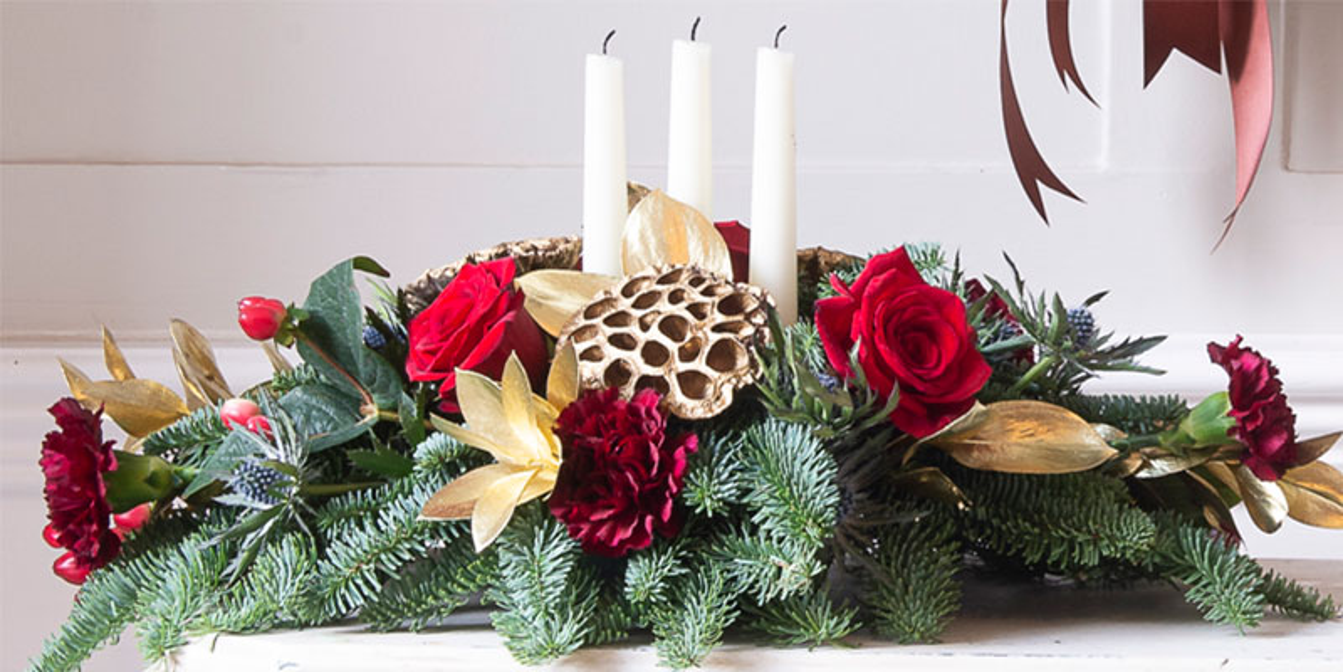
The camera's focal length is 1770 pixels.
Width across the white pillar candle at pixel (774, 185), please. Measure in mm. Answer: 23 millimeters
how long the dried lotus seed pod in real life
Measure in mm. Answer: 103 millimeters
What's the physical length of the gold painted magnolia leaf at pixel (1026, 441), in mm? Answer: 92 millimeters
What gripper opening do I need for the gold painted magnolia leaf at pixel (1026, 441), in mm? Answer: 35 millimeters
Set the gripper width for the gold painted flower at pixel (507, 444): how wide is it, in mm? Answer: 65 millimeters
